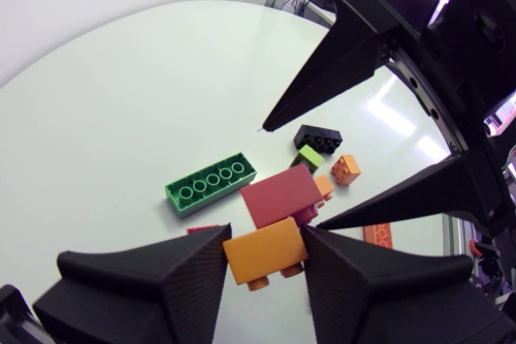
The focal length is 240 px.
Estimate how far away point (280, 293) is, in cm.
20.6
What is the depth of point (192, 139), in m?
0.28
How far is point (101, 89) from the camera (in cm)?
28.4
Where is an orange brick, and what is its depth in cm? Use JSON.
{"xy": [265, 256], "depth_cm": 8.9}
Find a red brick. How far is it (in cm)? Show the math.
Position in the image: (280, 194)
Edges: (249, 209), (313, 181)
Size in the image = sqrt((313 - 249)^2 + (209 - 181)^2) = 70 px
Physical size ≈ 3.0 cm
Depth = focal length * physical size / size in the image = 240 * 3.0 / 70 = 10.3 cm
